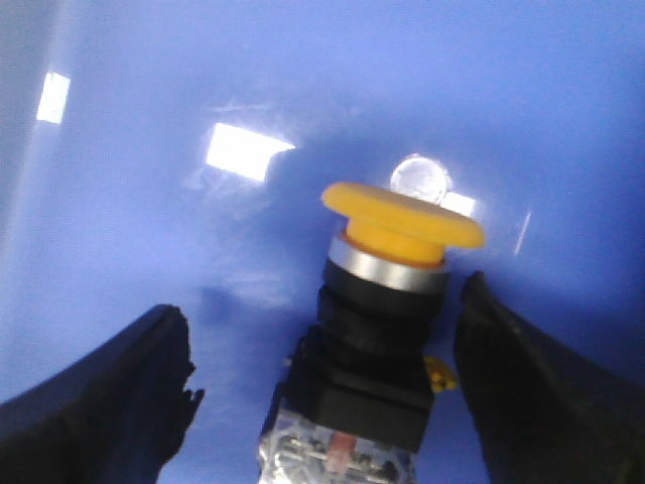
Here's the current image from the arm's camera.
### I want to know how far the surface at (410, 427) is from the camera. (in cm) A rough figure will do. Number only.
11

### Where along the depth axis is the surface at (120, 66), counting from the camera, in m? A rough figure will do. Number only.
0.14

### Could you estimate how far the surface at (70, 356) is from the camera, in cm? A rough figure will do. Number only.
14

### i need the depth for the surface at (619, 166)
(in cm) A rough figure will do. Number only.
13

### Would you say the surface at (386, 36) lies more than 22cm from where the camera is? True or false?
false

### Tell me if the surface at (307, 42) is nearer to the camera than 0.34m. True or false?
true

